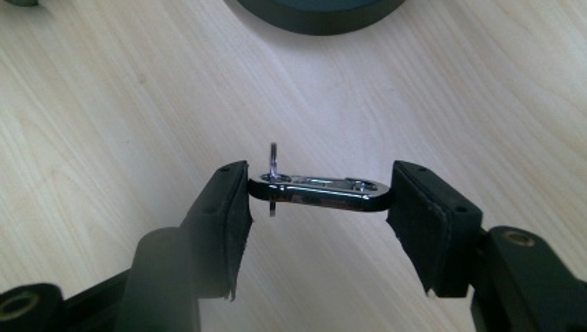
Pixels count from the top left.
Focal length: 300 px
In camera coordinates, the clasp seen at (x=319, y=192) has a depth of 9.4 centimetres.
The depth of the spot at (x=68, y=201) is 19.3 centimetres.
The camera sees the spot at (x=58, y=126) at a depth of 19.5 centimetres.
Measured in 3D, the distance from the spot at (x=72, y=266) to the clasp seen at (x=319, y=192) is 18.7 centimetres.
